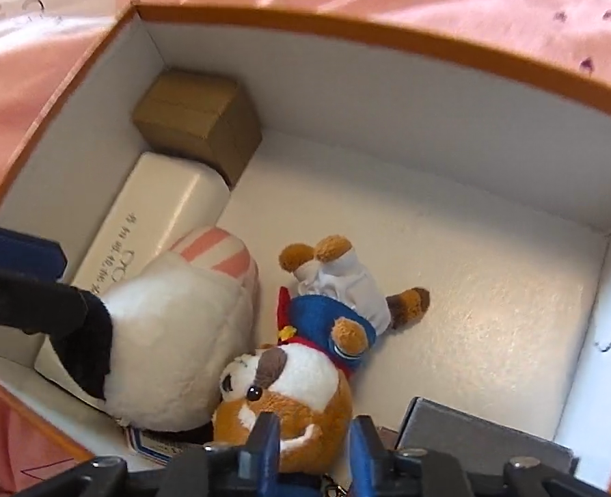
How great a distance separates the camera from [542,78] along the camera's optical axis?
0.195 metres

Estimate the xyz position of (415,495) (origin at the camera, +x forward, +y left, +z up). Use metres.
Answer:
(0.085, -0.020, -0.045)

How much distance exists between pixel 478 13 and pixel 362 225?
176 mm

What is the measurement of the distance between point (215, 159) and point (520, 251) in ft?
0.605

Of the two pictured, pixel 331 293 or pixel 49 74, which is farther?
pixel 49 74

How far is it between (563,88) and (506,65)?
27 mm

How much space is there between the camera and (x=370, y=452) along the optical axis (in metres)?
0.101

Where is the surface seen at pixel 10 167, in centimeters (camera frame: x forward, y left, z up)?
(22.8, 14.9, 4.5)

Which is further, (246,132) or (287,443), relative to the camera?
(246,132)

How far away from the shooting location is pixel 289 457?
0.189 metres

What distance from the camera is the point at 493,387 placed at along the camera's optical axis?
0.243 metres

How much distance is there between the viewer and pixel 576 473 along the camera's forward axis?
0.555 feet

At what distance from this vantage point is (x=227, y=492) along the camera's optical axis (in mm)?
86

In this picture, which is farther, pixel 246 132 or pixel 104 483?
pixel 246 132

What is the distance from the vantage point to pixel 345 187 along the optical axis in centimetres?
31.2

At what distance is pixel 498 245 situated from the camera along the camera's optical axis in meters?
0.276

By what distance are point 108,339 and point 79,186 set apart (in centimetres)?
11.6

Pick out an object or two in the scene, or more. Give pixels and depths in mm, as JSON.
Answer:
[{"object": "cardboard carton", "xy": [199, 119], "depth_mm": 286}, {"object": "white packet", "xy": [162, 215], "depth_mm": 297}]
